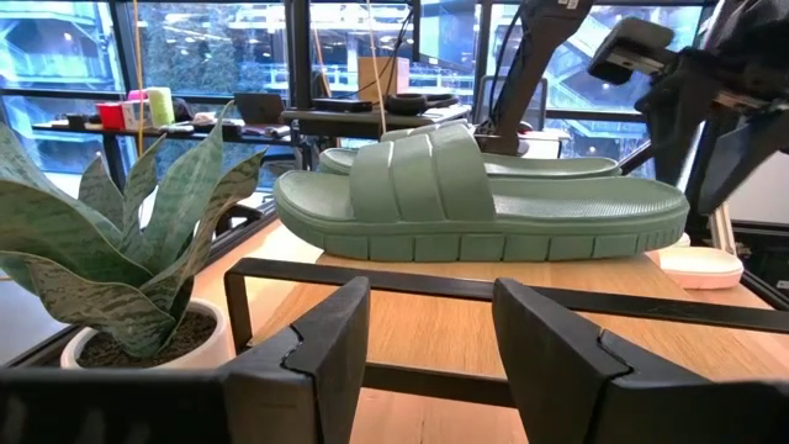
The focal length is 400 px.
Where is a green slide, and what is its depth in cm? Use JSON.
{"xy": [623, 216], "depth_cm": 24.4}
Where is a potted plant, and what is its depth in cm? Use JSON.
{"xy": [107, 271], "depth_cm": 22.1}
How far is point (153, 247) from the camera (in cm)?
24.9
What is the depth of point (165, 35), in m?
3.018
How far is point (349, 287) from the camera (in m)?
0.097
